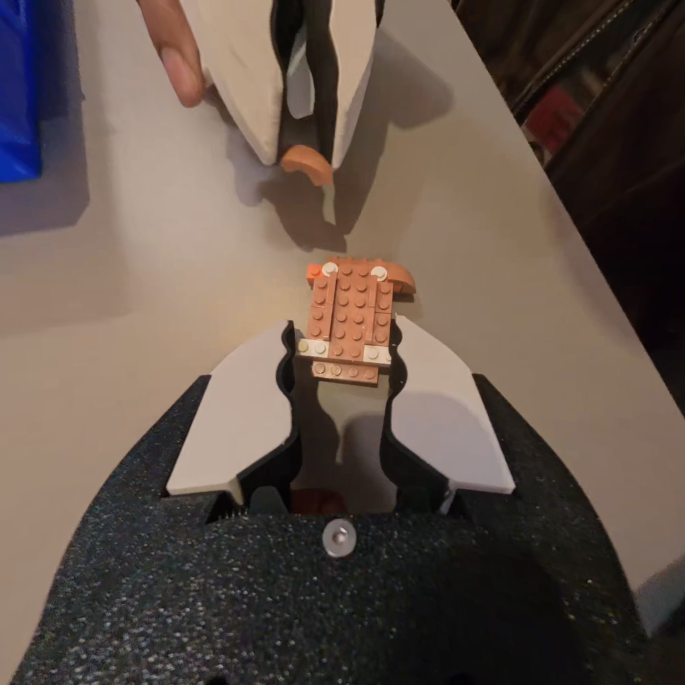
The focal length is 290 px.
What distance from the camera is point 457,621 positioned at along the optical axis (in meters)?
0.041

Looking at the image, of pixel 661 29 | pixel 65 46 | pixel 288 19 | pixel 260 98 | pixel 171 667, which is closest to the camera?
pixel 171 667

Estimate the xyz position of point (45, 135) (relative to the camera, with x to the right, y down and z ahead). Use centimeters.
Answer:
(-16.9, -11.8, 16.4)

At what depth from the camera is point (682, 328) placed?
7.36 inches

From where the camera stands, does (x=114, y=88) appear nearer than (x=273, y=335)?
No

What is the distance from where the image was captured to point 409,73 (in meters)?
0.184

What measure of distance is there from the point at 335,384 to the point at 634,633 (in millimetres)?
121

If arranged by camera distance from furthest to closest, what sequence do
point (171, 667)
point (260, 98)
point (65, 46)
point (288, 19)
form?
point (65, 46)
point (288, 19)
point (260, 98)
point (171, 667)

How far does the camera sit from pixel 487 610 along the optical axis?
0.042 metres

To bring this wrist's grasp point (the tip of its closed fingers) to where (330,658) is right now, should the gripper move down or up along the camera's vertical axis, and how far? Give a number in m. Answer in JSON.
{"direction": "down", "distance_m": 0.051}

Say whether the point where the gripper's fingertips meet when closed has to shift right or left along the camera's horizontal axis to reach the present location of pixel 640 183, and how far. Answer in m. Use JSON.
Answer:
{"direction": "right", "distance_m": 0.184}

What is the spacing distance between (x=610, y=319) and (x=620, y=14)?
16.3 centimetres

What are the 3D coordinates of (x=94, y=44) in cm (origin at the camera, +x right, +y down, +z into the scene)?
(-15.0, -18.1, 17.4)

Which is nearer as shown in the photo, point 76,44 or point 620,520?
point 620,520

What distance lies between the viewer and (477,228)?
0.170 metres

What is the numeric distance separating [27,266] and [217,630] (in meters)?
0.202

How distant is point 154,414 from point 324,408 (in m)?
0.085

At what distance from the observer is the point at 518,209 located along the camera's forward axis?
0.173m

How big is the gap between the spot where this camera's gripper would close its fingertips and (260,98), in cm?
9.0

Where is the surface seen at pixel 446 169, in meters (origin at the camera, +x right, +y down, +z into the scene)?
(0.063, -0.105, 0.175)

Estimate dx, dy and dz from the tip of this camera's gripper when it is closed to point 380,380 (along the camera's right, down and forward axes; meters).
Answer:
(0.021, 0.030, 0.009)

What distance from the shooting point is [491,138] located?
0.590ft

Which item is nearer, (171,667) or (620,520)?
(171,667)

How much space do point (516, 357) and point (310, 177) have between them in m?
0.139

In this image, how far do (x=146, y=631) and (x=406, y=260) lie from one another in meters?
0.165

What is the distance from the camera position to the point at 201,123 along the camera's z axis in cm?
17.0

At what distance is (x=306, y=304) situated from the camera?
157 mm
